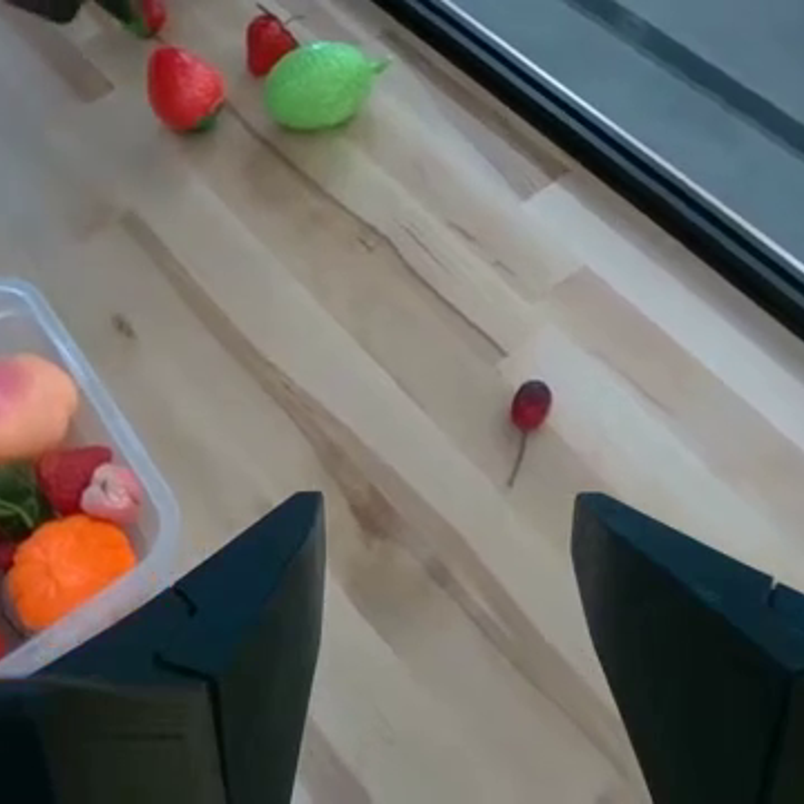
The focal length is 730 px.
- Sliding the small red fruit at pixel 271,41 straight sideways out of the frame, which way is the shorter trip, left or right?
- Left
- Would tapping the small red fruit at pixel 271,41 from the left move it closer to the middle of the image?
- Yes
